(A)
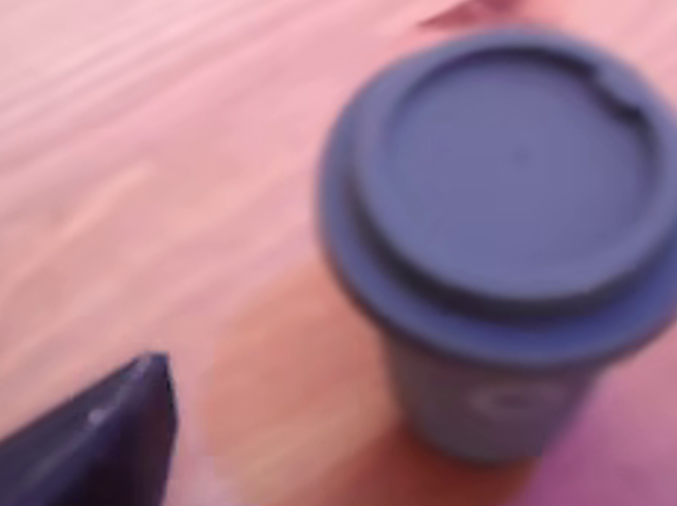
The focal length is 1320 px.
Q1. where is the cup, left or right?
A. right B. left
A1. A

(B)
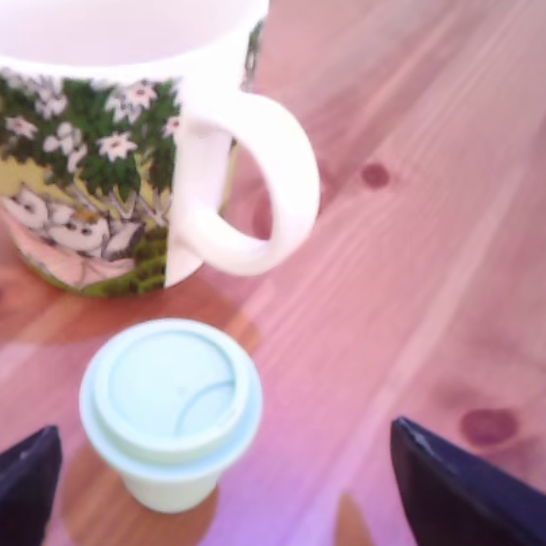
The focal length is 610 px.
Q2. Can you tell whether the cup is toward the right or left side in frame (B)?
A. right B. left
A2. B

